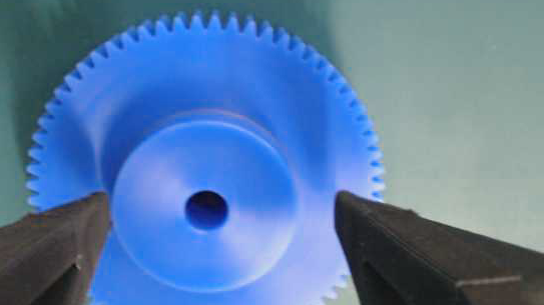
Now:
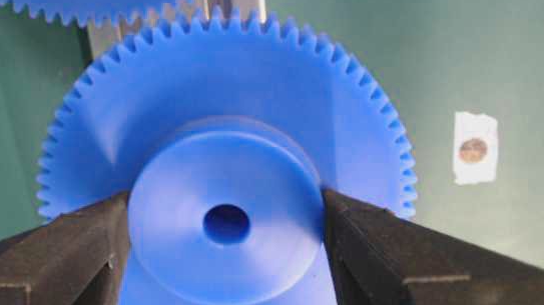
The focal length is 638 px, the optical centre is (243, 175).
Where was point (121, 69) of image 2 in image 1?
moved
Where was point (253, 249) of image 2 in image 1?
moved
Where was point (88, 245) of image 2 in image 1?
on the gripper
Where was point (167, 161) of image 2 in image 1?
moved
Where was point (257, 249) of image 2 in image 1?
moved
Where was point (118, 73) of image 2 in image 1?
moved
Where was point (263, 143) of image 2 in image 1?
moved
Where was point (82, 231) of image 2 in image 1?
on the gripper
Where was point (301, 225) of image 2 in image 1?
moved
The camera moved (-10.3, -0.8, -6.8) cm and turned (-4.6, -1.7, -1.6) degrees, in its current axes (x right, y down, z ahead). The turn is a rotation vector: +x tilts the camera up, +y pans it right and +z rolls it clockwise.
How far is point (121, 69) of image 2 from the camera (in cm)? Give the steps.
Same point in image 1: it moved, so can't triangulate
Depth ≈ 15.5 cm
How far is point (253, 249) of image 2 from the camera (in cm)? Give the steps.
Same point in image 1: it moved, so can't triangulate
Depth ≈ 15.6 cm
